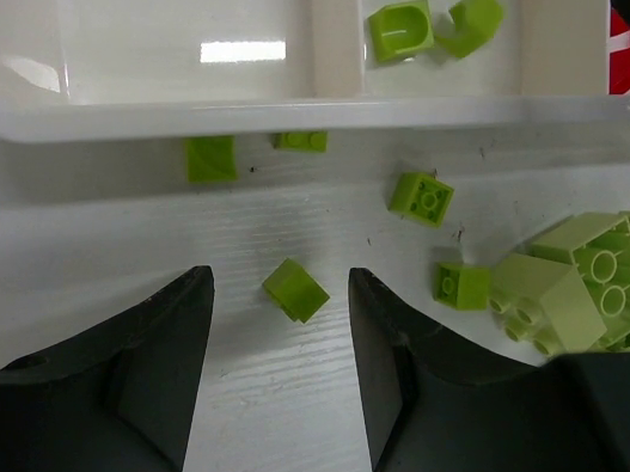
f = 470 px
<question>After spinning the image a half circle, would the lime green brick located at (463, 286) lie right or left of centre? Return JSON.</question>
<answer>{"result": "left"}</answer>
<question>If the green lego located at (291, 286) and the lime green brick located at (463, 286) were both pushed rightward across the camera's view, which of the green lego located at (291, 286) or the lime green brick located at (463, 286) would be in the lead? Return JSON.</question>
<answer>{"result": "the lime green brick"}</answer>
